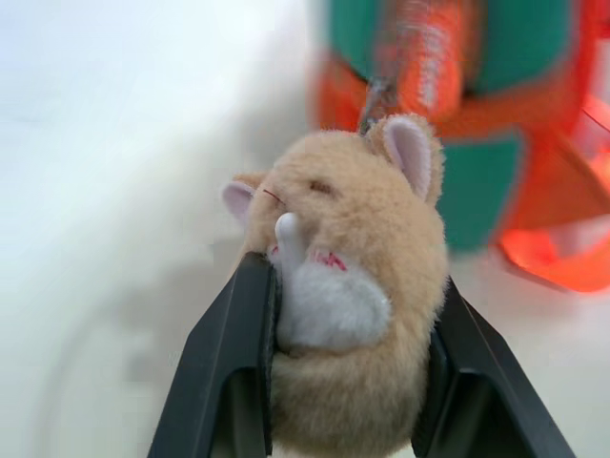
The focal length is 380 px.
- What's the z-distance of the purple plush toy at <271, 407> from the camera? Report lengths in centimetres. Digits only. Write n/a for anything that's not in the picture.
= n/a
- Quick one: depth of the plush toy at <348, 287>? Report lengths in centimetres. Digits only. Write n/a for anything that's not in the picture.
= 6.6
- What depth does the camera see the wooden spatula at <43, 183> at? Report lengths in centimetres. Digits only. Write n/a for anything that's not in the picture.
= n/a
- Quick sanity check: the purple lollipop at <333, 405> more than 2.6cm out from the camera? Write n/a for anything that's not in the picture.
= n/a
